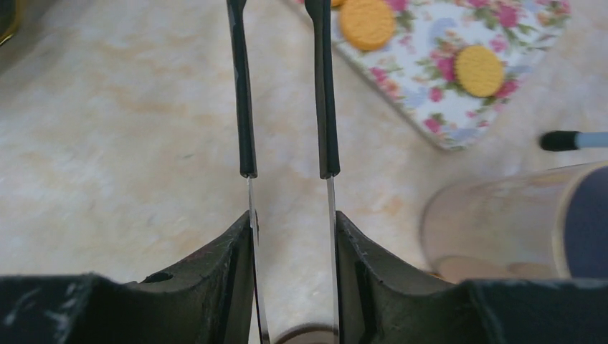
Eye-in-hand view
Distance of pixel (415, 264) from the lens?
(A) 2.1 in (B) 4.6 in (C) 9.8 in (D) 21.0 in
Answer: C
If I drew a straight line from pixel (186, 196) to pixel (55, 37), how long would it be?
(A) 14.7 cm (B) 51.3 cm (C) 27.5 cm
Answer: A
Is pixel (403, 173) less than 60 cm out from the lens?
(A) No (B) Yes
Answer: B
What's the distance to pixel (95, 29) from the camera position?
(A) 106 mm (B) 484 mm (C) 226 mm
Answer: C
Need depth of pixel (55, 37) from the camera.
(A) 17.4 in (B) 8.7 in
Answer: B
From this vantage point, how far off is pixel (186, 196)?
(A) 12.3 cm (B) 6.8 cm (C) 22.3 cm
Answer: C
